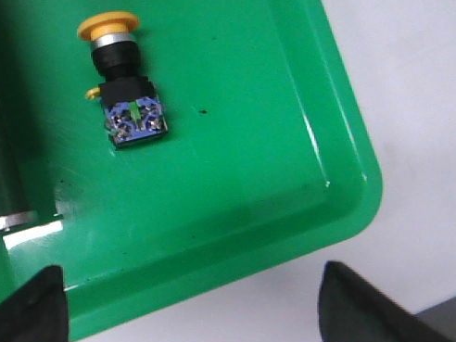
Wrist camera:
The distance from the fingertips to the green tray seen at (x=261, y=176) is 0.204 metres.
